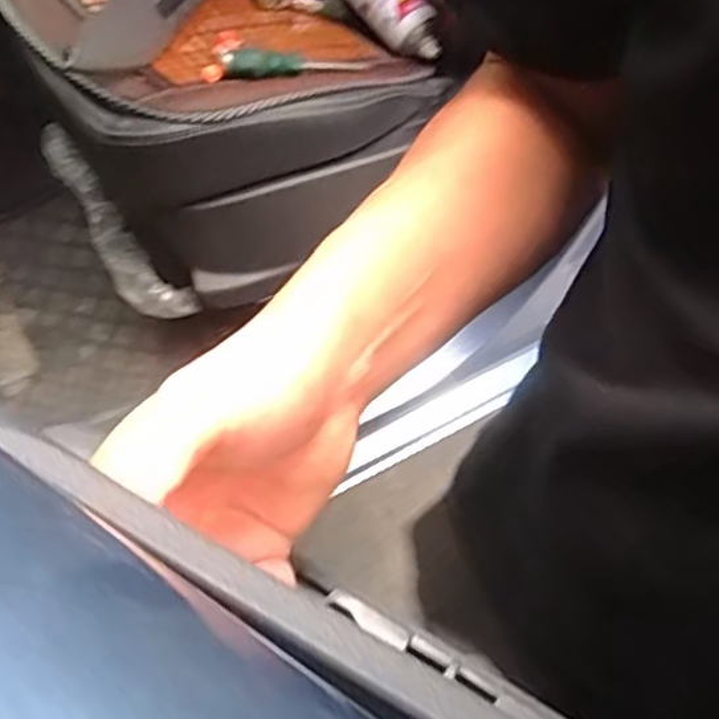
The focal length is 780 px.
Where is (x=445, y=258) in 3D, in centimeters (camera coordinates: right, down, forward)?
(3.5, -4.1, 31.4)

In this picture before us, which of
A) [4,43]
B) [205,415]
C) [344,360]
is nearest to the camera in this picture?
[205,415]

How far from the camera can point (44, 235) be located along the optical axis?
110.6 centimetres

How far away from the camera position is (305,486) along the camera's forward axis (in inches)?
10.65

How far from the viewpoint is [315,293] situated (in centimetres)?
27.5

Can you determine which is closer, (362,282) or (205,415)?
(205,415)

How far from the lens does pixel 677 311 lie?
0.27 metres

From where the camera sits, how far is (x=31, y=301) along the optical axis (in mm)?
1008

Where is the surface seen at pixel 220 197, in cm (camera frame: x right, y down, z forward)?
(-14.2, -16.5, 78.0)

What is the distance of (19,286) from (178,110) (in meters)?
0.45

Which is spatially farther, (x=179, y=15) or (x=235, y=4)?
(x=235, y=4)

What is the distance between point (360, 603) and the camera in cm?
30.4

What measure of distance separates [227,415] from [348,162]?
0.64 metres

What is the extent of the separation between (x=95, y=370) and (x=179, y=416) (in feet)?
2.58

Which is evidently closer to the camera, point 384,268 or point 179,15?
point 384,268

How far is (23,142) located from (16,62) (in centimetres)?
10.6

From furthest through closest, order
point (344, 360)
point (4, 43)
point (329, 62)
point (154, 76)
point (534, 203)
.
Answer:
1. point (4, 43)
2. point (329, 62)
3. point (154, 76)
4. point (534, 203)
5. point (344, 360)

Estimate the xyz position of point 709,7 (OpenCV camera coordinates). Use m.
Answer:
(0.094, -0.095, 0.210)

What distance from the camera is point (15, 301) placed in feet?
3.29

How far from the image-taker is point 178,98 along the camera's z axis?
71.5 cm

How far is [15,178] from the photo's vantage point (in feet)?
3.43

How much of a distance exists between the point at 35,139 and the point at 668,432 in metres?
0.99

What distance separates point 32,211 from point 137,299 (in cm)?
35.7
